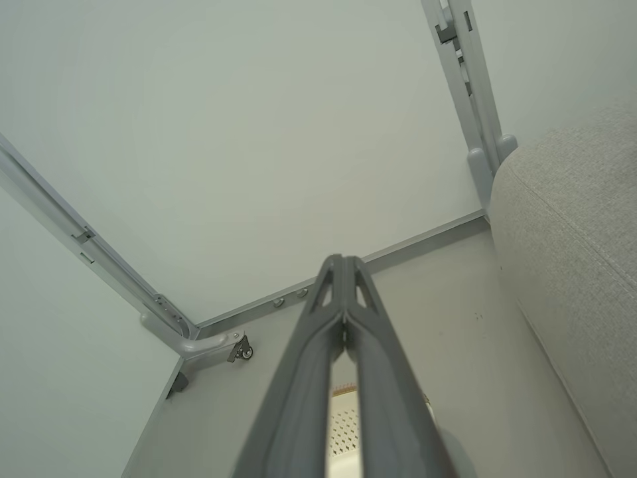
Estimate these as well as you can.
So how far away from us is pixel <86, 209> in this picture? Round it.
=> 34 inches
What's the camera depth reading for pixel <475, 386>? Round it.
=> 21 inches
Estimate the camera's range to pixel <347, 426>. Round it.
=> 20 inches
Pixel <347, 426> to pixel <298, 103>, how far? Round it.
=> 24 inches
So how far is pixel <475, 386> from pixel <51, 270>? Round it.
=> 35 inches
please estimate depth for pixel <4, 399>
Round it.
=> 22 inches
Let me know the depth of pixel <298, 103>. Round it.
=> 27 inches
